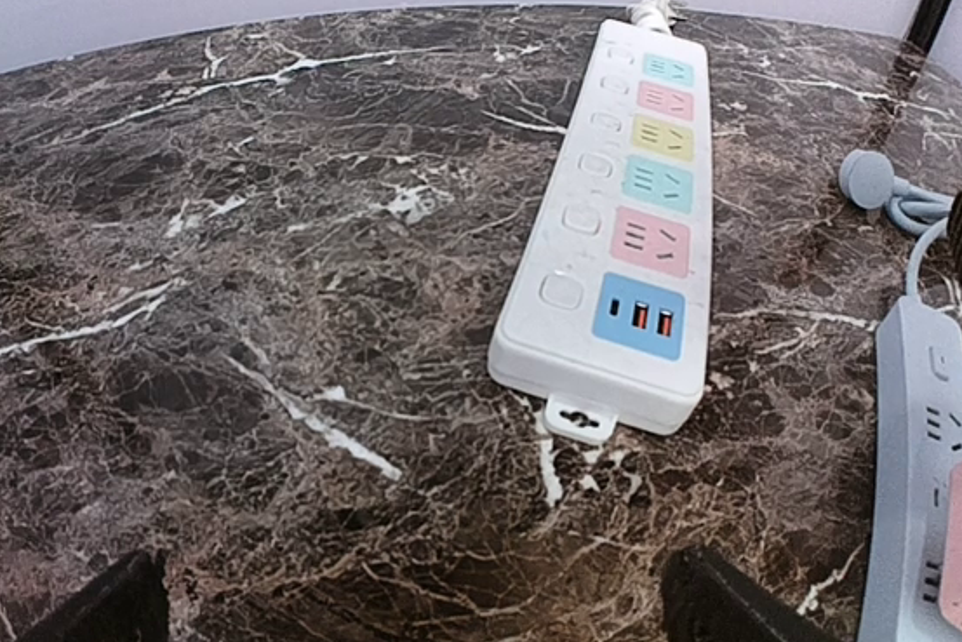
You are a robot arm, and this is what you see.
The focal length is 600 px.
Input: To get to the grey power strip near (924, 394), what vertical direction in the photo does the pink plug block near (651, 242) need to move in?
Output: down
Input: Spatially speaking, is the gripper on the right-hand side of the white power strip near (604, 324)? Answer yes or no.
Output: No
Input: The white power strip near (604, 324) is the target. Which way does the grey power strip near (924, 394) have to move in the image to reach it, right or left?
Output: left
